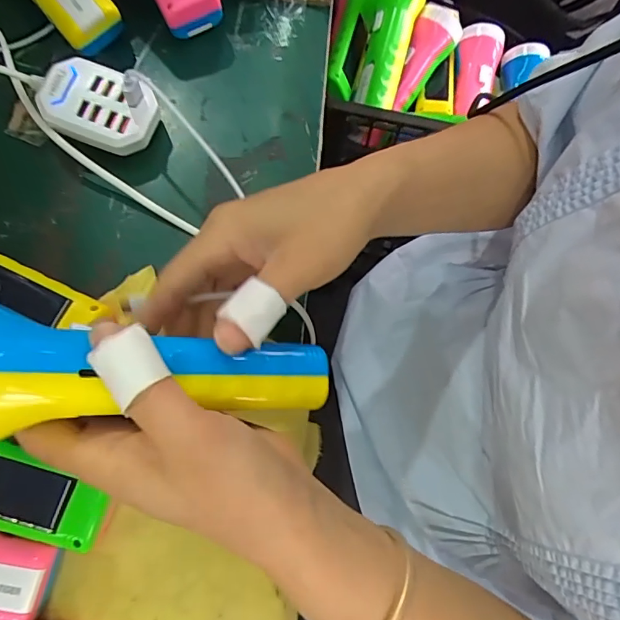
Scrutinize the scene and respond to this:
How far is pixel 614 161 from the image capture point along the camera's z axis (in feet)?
0.737

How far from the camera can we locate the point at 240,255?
22.2 cm

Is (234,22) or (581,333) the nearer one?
(581,333)

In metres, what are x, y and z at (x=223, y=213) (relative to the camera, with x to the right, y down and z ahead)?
(-0.040, -0.045, 0.219)

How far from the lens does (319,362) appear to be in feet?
0.756

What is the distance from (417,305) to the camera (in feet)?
1.352

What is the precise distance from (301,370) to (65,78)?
0.852 ft

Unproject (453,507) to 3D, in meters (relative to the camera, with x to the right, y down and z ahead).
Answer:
(0.103, 0.141, 0.335)

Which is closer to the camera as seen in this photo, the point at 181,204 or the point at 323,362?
the point at 323,362

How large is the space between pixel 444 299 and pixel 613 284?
222mm

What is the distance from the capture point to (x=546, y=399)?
0.781 feet

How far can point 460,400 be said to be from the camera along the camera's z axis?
1.192 feet

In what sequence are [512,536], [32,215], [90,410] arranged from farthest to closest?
[32,215]
[512,536]
[90,410]

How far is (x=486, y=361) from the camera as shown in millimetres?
353

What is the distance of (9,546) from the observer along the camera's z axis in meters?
0.240

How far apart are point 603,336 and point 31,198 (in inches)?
13.62

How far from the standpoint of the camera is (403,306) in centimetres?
41.3

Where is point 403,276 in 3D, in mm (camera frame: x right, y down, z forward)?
(85, -31, 430)

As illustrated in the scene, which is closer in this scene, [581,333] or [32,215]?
[581,333]

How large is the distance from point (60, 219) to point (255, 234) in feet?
0.593

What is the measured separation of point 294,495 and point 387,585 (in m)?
0.063

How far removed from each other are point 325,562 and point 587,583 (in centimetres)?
11.3

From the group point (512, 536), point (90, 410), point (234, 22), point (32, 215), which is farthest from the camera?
point (234, 22)
